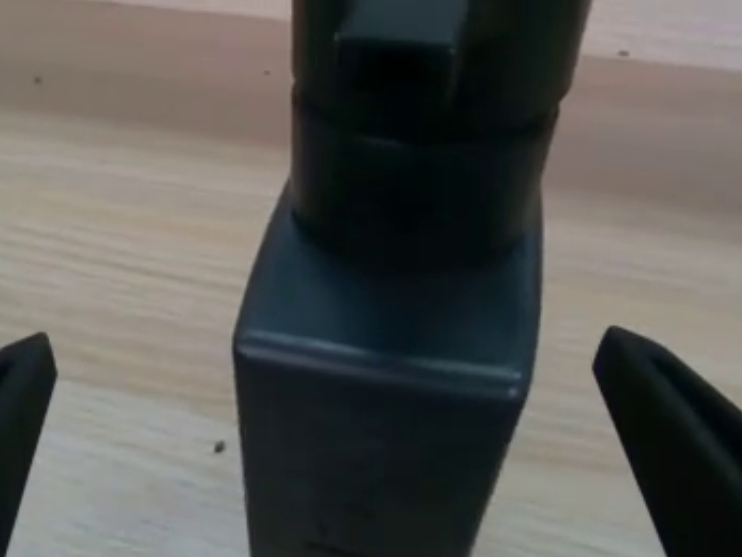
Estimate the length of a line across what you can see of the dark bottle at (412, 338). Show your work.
Physical size ~ 3.4 cm
Edges: (240, 312), (533, 357)
Size in pixels = sqrt((533 - 240)**2 + (357 - 312)**2) = 296 px
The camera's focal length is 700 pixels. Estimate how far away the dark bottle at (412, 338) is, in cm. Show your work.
Depth = focal length * physical size / size in pixels = 700 * 3.4 / 296 = 8.0 cm
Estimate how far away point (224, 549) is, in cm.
17.8
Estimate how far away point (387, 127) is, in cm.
6.9
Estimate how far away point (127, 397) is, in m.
0.213
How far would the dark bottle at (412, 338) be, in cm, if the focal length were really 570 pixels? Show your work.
Depth = focal length * physical size / size in pixels = 570 * 3.4 / 296 = 6.5 cm
